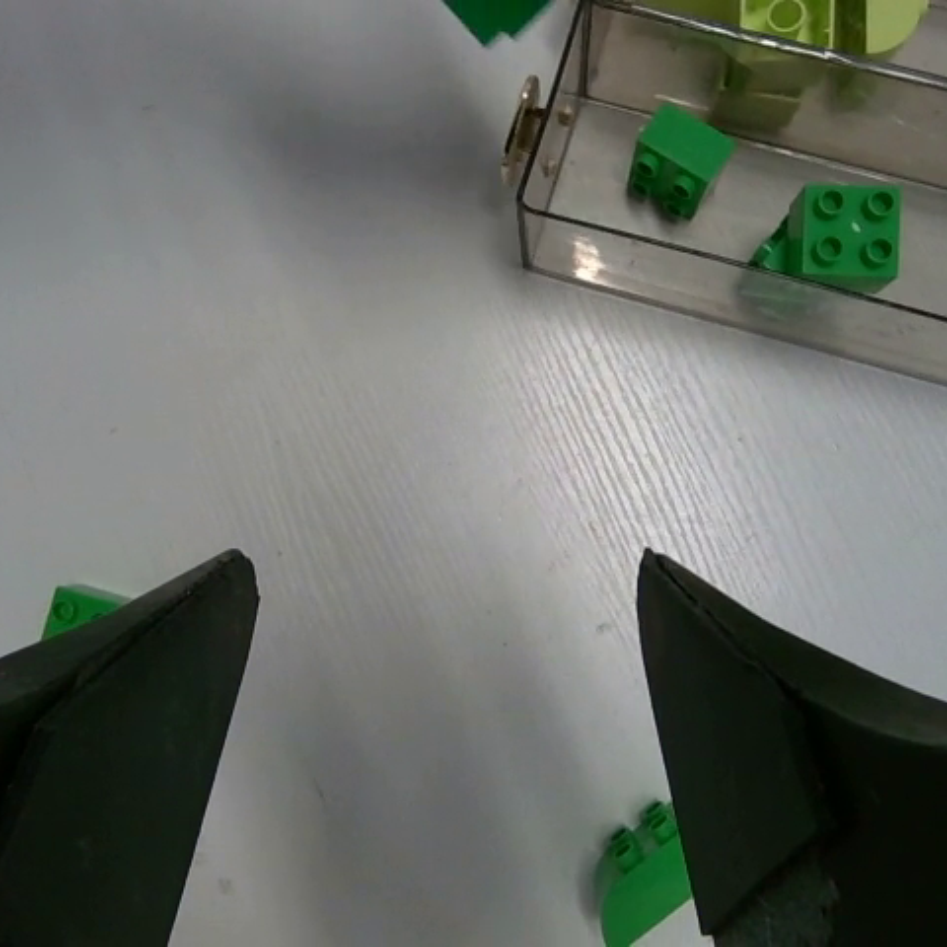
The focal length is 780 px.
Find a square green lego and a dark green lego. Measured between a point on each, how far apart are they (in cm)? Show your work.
Square green lego: pixel (843, 225), depth ≈ 25.7 cm
Dark green lego: pixel (681, 156), depth ≈ 28.4 cm
Gap across the image ≈ 5.9 cm
Depth gap = 28.4 − 25.7 = 2.7 cm
Total distance = √(gap across the image² + depth gap²) = √(5.9² + 2.7²) = 6.5 cm
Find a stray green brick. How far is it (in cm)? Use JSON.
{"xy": [75, 606], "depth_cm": 30.4}
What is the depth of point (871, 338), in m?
0.280
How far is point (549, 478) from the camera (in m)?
0.310
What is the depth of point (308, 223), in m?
0.329
